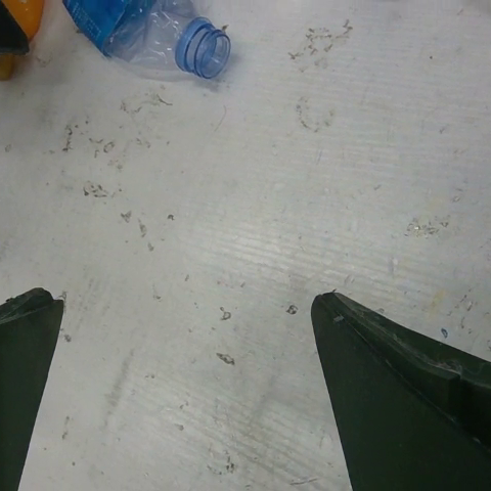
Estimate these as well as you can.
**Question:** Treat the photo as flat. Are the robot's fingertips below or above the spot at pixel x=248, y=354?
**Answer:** above

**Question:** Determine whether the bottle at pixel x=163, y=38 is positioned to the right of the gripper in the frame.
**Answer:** no

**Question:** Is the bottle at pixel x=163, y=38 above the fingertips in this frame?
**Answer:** yes

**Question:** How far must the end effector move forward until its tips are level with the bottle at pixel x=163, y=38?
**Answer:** 222 millimetres

